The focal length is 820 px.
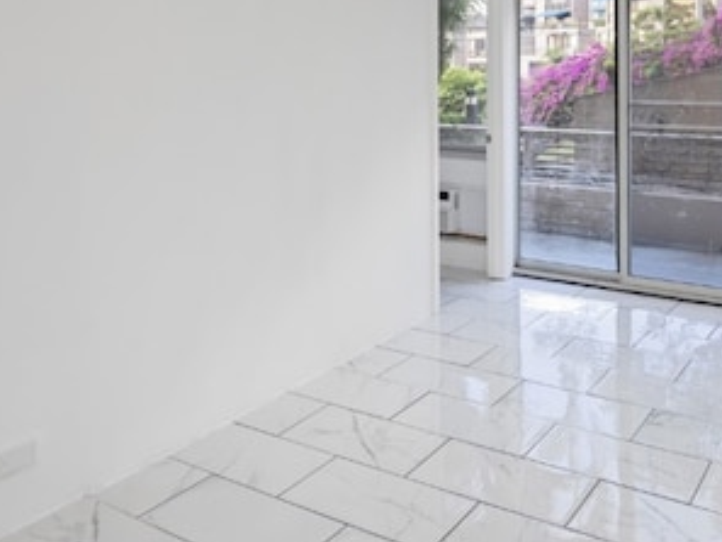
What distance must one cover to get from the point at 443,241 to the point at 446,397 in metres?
2.51

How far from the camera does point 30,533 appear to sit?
8.93 feet

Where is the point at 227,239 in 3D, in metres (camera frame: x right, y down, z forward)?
(-0.51, -0.13, 3.36)

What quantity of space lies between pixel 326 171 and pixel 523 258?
88.8 inches

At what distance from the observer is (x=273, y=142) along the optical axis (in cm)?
350

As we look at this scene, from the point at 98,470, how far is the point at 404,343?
1.70 m

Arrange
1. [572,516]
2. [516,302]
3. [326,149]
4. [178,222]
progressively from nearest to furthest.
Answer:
[572,516] < [178,222] < [326,149] < [516,302]

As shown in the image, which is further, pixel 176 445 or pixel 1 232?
pixel 176 445

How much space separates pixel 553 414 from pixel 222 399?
1314 millimetres

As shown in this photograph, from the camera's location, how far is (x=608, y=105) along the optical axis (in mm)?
4962

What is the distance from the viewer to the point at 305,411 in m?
3.48

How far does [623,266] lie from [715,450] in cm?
234

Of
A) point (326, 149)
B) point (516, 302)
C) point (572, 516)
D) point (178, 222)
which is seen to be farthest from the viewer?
point (516, 302)

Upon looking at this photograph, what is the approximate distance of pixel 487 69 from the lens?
5.24m

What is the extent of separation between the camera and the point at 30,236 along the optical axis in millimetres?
2689

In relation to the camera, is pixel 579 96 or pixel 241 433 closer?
pixel 241 433

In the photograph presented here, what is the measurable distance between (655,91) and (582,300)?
1.35m

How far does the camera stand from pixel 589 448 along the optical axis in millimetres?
2960

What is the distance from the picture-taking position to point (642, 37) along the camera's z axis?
4720mm

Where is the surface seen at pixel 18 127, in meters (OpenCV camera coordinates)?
(-1.00, -0.43, 2.61)

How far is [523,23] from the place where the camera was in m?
5.23

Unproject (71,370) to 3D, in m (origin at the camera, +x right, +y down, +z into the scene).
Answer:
(-0.91, 0.31, 2.86)

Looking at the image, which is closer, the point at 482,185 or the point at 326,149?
the point at 326,149
